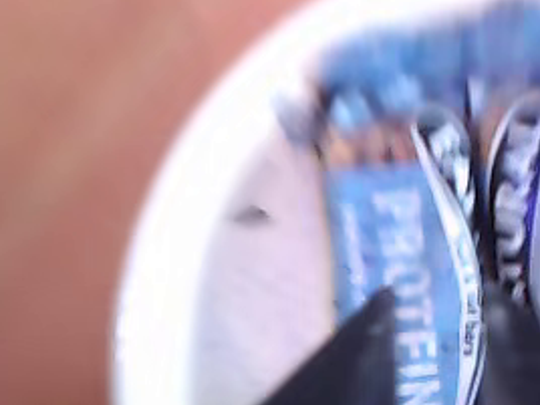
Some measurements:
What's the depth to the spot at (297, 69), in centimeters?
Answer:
22.8 cm.
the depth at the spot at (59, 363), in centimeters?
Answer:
26.2 cm.
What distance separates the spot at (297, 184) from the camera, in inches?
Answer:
9.5 in.
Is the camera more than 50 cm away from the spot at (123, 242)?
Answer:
No.
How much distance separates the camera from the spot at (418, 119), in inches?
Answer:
8.8 in.
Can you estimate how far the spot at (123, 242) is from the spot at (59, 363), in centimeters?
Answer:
3.5 cm.
